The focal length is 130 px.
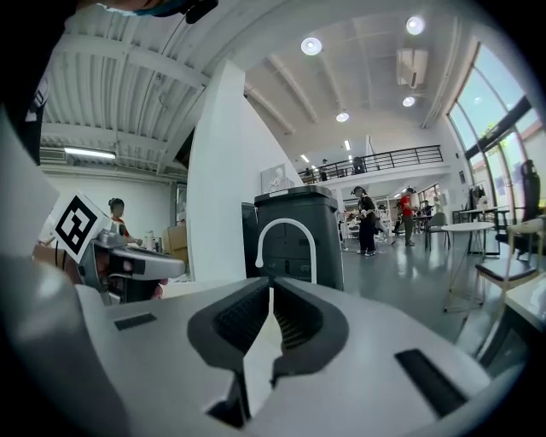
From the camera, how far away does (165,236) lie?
4.282ft

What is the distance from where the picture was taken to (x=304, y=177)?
6380 mm

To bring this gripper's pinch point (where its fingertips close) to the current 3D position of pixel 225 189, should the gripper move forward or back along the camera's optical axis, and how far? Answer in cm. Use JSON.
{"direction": "forward", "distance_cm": 58.9}

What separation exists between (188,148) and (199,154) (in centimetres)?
224.4

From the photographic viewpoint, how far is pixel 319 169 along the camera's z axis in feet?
19.585

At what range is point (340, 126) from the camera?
460.0cm

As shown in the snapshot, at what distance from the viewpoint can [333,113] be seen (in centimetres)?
453.1

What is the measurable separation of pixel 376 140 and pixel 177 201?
6.891 m

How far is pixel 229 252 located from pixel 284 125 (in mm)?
6440

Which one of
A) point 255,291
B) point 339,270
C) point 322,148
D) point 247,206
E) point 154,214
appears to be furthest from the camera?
point 322,148

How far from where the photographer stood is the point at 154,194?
2.751 metres

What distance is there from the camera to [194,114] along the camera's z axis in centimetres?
135.0

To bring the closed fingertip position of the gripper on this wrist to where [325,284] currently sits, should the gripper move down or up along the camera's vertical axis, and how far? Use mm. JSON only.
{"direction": "down", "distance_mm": 347}

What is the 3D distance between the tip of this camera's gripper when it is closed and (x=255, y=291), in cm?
2.4

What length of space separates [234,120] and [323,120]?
609.2cm

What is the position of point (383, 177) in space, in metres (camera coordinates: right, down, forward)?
(4.450, -1.554, 4.179)

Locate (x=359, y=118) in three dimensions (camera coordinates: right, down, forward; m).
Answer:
(3.611, -4.096, 4.046)

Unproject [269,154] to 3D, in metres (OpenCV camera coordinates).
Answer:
(-0.108, -1.415, 2.801)

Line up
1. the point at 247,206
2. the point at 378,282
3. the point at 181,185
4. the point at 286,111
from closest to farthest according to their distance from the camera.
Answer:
the point at 247,206
the point at 378,282
the point at 181,185
the point at 286,111

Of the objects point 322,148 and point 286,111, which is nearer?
point 286,111

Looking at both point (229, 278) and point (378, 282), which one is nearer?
point (229, 278)

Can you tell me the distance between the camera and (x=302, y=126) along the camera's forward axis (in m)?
5.560

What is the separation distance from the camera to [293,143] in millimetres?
5948

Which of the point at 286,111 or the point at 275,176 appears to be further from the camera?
the point at 286,111

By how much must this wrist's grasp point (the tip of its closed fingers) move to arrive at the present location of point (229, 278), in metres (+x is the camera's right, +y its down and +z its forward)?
(-0.241, 0.298, 0.543)

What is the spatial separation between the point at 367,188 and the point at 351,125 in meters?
2.797

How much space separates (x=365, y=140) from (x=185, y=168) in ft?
21.794
